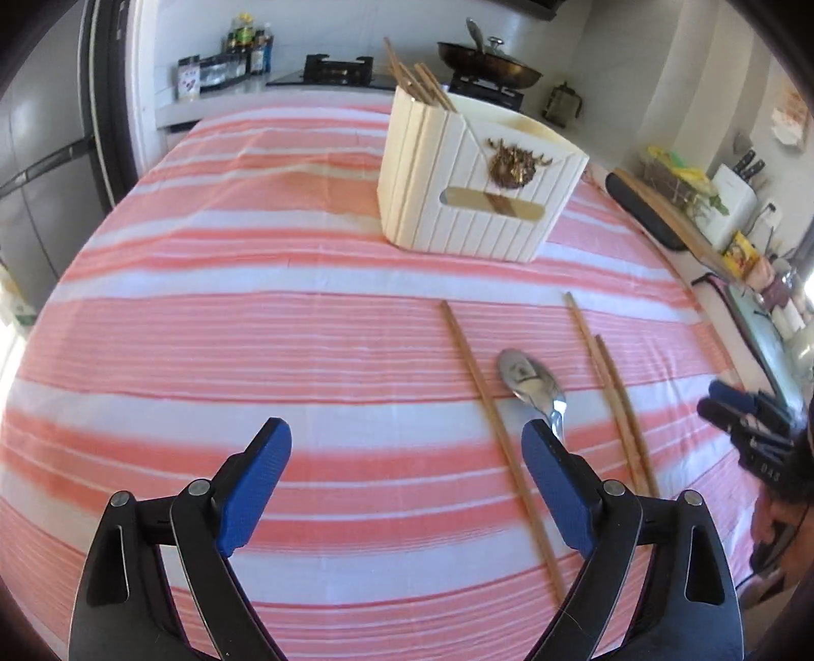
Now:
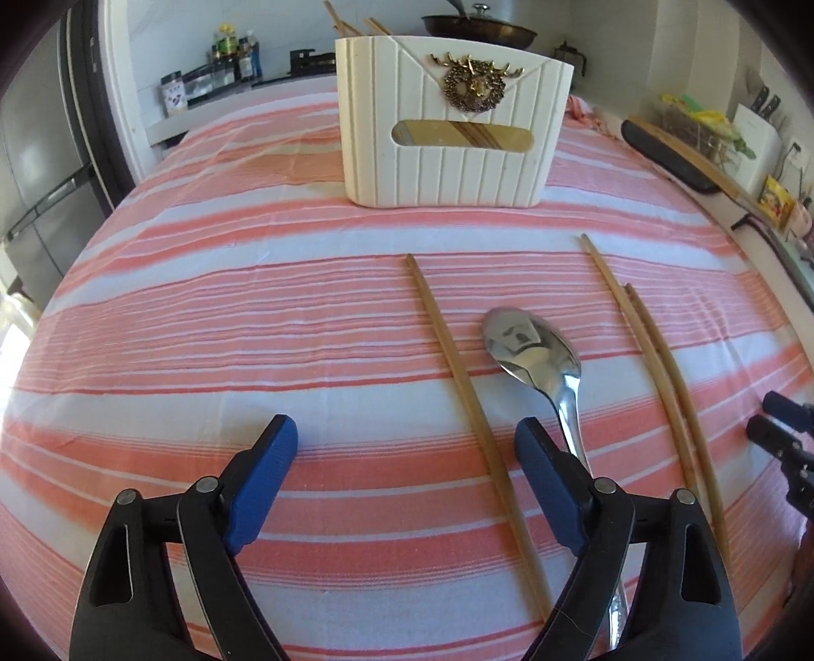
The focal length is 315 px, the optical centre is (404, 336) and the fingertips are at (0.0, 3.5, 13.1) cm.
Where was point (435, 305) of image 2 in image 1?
[467, 344]
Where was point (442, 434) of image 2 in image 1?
[478, 439]
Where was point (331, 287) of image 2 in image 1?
[386, 321]
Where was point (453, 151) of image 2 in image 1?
[482, 216]
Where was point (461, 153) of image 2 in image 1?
[487, 218]
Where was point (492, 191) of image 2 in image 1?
[503, 249]
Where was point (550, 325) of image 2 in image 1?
[543, 364]
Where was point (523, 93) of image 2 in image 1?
[546, 178]
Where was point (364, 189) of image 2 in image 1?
[404, 234]
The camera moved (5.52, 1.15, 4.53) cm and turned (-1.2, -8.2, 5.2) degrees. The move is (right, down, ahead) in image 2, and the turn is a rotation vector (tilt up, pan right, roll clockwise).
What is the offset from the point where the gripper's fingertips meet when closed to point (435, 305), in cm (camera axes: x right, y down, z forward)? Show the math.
Match in image 1: (467, 344)
Lens distortion: small
Corrected for the turn = (467, 344) rotated by (1.2, 8.2, -5.2) degrees = (516, 330)
Parallax in x = 516 - 435 = 81 px
Pixels from centre = 516 - 404 = 112 px
Depth = (focal length · move right - pixels from centre · move ahead) / parallax = (315 · 5.52 - 112 · 4.53) / 81 = (1738.8 - 507.36) / 81 = 1231.44 / 81 = 15.2 cm
Right of the camera = (x - centre x) · depth / focal length = (435 - 404) · 15.2 / 315 = 1.5 cm
Down from the camera = (y - centre y) · depth / focal length = (305 - 336) · 15.2 / 315 = -1.5 cm
From the fingertips = (right, down, depth) - fingertips = (1.5, -1.5, 15.2) - (0.0, 3.5, 13.1) = (1.5, -5.0, 2.1) cm
Would closing now pinch that exact spot? no
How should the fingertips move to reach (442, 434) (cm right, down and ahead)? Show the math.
Match in image 1: (478, 439)
Lens distortion: small
Corrected for the turn = (478, 439) rotated by (1.2, 8.2, -5.2) degrees = (536, 427)
Parallax in x = 536 - 442 = 94 px
Pixels from centre = 536 - 404 = 132 px
Depth = (focal length · move right - pixels from centre · move ahead) / parallax = (315 · 5.52 - 132 · 4.53) / 94 = (1738.8 - 597.96) / 94 = 1140.84 / 94 = 12.1 cm
Right of the camera = (x - centre x) · depth / focal length = (442 - 404) · 12.1 / 315 = 1.5 cm
Down from the camera = (y - centre y) · depth / focal length = (434 - 336) · 12.1 / 315 = 3.8 cm
From the fingertips = (right, down, depth) - fingertips = (1.5, 3.8, 12.1) - (0.0, 3.5, 13.1) = (1.5, 0.3, -1.0) cm
Would closing now pinch that exact spot? yes
